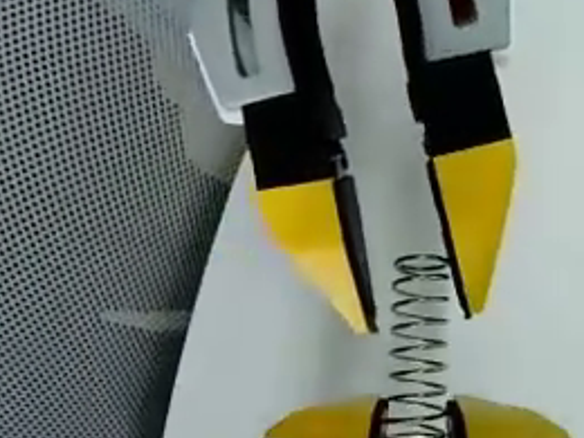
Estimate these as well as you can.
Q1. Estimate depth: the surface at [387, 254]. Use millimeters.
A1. 225 mm

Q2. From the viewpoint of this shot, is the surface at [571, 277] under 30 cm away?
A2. yes

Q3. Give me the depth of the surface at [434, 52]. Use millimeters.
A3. 104 mm

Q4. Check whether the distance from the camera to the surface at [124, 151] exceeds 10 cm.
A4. yes

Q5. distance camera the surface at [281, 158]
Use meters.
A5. 0.121 m

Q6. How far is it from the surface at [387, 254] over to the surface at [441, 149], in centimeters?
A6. 12.1 cm

